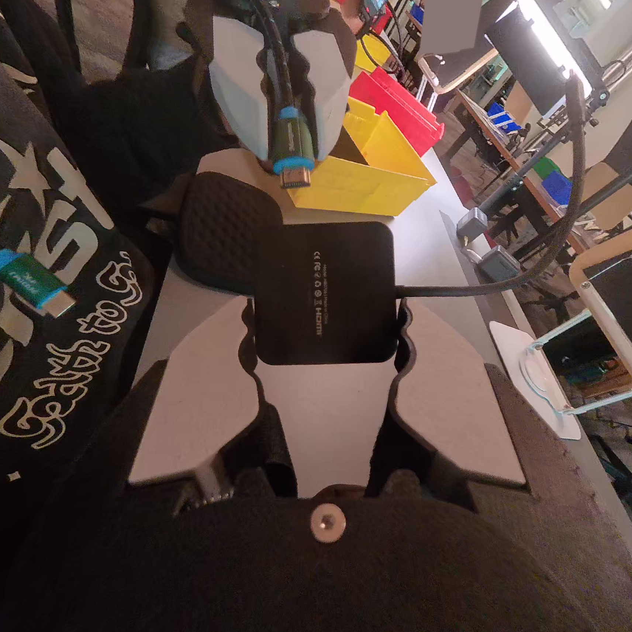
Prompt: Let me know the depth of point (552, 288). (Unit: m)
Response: 2.973 metres or so.

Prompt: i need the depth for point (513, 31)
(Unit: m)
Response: 0.657 metres or so.

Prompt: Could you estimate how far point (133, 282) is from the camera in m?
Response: Looks like 0.279 metres.

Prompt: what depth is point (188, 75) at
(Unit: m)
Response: Maybe 0.274 metres.

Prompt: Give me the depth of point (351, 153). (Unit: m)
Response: It's about 0.541 metres away.

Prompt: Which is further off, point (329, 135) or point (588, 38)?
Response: Point (588, 38) sits farther back.

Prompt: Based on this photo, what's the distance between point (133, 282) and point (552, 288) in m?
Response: Around 3.762 metres.

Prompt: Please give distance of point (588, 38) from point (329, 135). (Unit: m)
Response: Around 6.609 metres, point to point.

